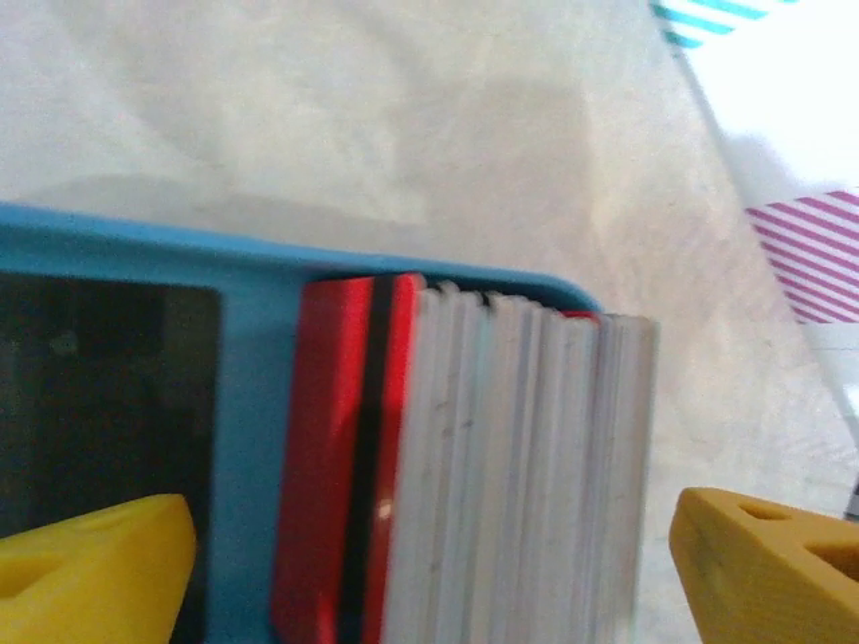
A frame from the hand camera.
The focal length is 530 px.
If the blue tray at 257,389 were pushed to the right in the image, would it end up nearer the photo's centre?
Yes
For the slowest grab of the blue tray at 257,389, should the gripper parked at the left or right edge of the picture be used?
Right
